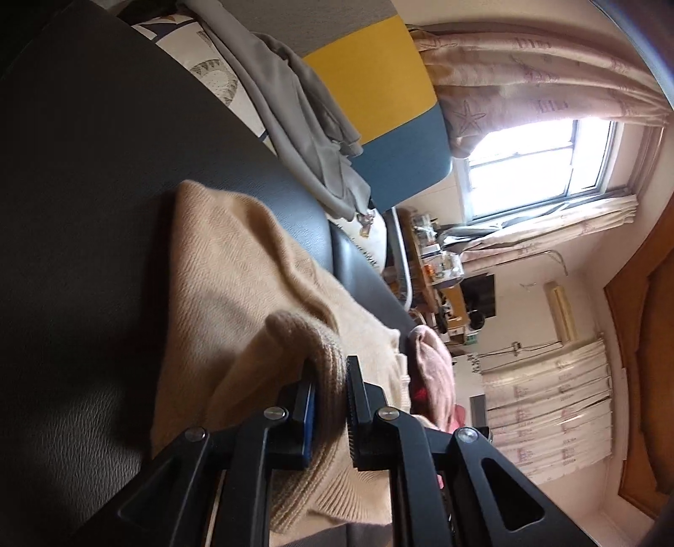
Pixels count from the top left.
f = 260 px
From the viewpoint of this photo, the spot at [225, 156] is 19.4 cm away.
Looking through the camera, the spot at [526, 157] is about 108.8 cm away.
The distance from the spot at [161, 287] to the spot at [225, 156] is 13.8 cm.
